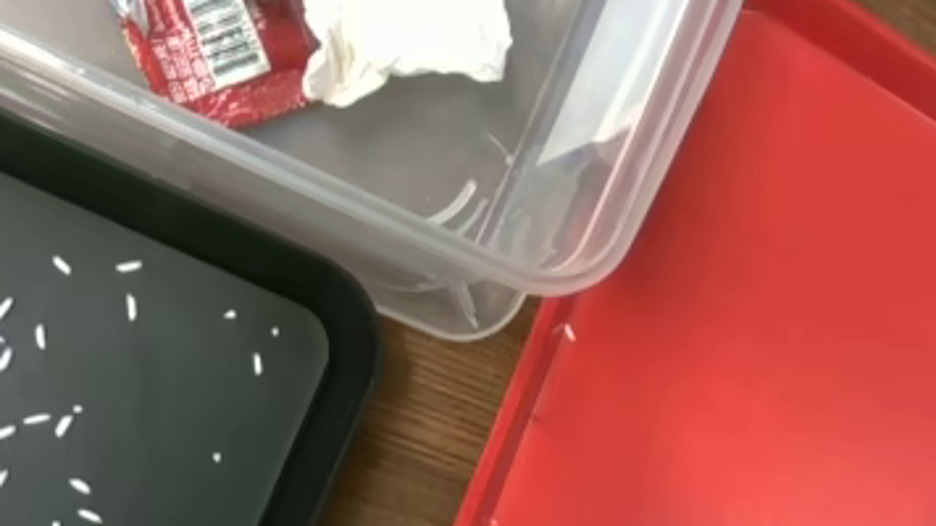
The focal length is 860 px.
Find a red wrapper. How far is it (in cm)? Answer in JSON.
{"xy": [219, 48], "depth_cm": 24.4}
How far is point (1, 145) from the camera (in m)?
0.229
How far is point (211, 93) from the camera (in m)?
0.247
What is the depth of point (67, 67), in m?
0.153
